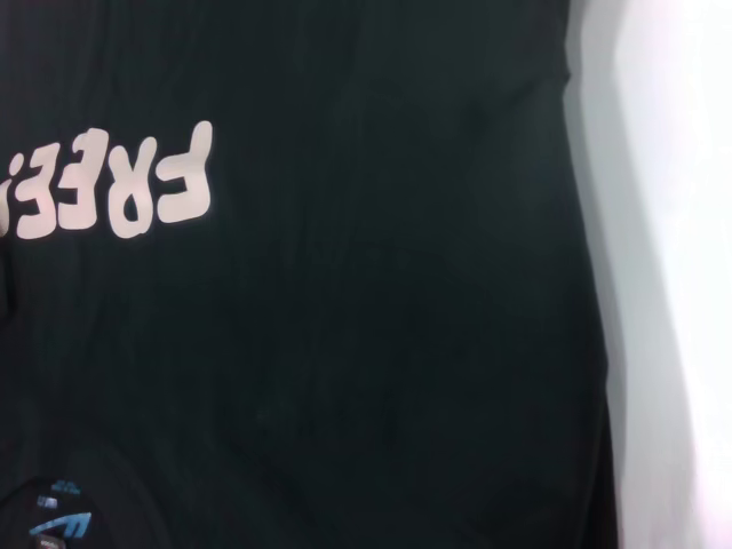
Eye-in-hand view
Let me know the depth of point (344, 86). approximately 28.0 cm
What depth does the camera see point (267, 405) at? approximately 27.7 cm
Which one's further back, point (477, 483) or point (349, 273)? point (349, 273)
